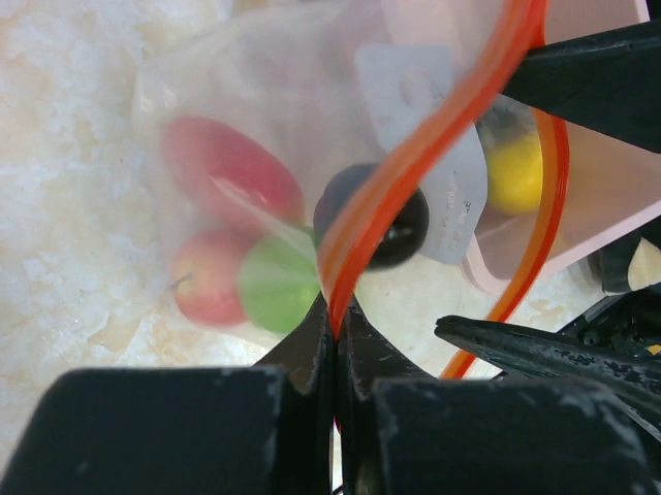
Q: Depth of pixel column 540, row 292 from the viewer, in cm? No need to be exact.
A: The depth is 47cm.
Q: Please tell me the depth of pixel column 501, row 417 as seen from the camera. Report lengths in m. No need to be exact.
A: That's 0.03m.
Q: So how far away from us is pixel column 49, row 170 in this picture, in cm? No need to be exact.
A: Roughly 31cm from the viewpoint.
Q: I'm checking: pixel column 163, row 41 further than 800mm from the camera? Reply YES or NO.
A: NO
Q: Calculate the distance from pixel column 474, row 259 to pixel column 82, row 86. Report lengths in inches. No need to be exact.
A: The distance is about 13in.
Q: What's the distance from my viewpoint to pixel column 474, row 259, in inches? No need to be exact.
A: 10in.
